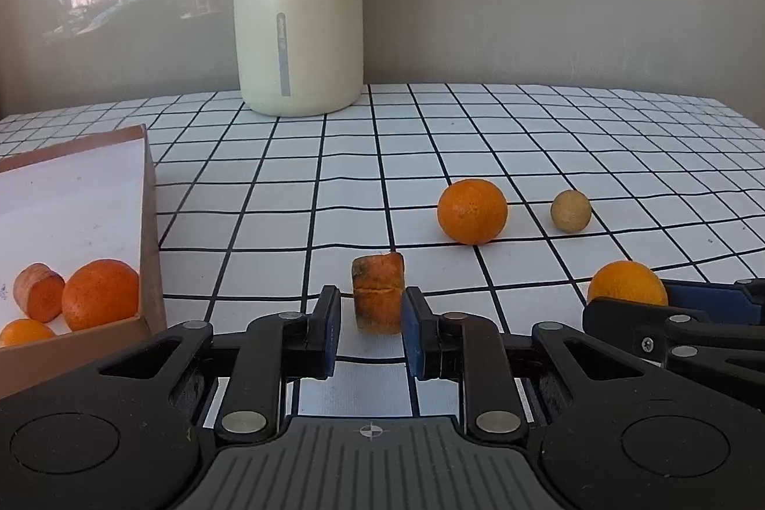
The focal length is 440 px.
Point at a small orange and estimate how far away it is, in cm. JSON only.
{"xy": [473, 206], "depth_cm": 22.8}
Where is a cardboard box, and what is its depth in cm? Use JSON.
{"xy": [64, 206], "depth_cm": 27.0}
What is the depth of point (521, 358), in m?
0.087
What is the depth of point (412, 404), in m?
0.155
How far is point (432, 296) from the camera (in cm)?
21.0
